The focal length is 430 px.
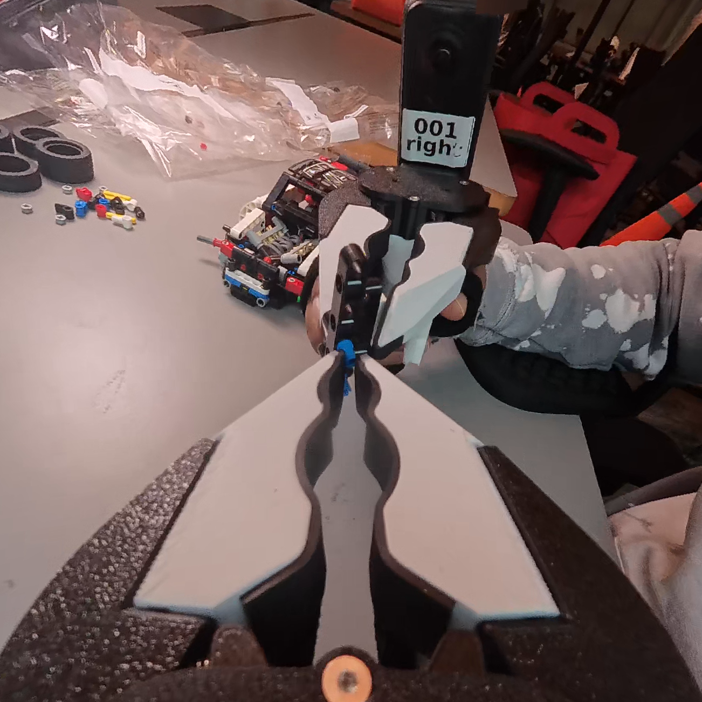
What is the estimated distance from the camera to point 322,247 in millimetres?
205

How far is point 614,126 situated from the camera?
1.059 metres

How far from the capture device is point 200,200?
0.464 m

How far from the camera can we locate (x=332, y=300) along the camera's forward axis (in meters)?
0.160

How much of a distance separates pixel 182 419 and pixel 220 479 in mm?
192

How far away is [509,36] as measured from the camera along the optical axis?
3517mm

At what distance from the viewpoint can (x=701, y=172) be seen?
116.81 inches

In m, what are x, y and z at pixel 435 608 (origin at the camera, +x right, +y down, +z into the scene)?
(0.013, 0.040, 0.062)

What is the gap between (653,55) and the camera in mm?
4018

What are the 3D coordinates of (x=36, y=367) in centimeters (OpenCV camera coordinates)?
(-18.5, 1.2, 25.6)

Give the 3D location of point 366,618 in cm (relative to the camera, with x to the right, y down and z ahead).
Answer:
(0.8, 13.3, 20.0)

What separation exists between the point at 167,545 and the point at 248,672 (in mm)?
28

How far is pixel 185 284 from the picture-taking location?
35.6cm

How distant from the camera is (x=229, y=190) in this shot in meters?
0.501

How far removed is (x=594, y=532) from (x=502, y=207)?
53.4 cm
